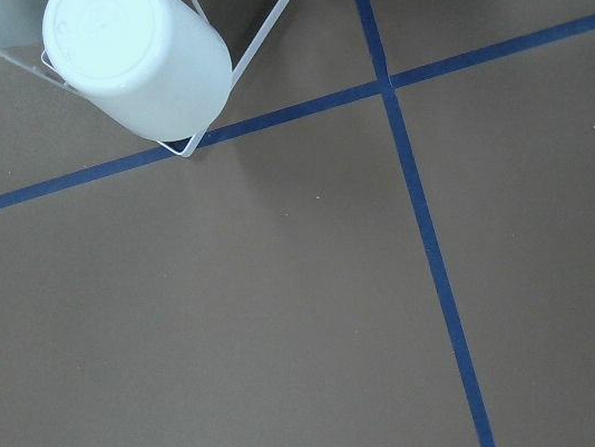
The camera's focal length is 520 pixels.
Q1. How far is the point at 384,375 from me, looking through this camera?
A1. 367 mm.

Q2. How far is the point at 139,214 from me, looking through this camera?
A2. 388 mm.

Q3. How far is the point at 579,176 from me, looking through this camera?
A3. 353 mm.

